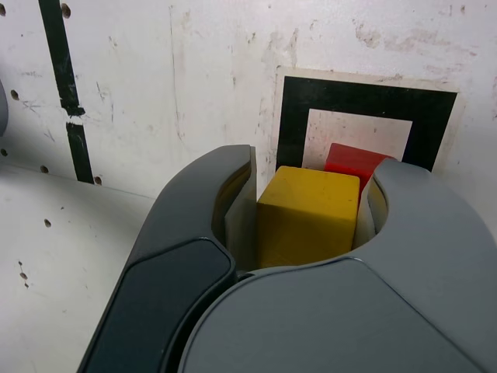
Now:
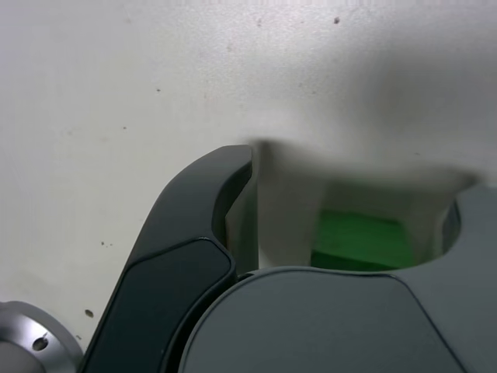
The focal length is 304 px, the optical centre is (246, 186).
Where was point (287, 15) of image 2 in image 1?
out of view
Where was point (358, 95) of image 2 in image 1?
out of view
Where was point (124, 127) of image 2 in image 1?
out of view
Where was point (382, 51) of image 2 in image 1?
out of view
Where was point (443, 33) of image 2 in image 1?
out of view
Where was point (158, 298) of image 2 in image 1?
on the gripper
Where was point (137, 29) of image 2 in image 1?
out of view
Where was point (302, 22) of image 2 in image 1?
out of view
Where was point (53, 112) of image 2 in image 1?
out of view
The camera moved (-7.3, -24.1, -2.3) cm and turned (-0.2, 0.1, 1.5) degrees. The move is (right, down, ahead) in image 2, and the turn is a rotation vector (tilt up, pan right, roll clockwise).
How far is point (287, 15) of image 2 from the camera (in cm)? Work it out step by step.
Same point in image 1: out of view, so can't triangulate
Depth ≈ 12.1 cm
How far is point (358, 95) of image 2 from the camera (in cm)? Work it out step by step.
Same point in image 1: out of view, so can't triangulate
Depth ≈ 12.5 cm
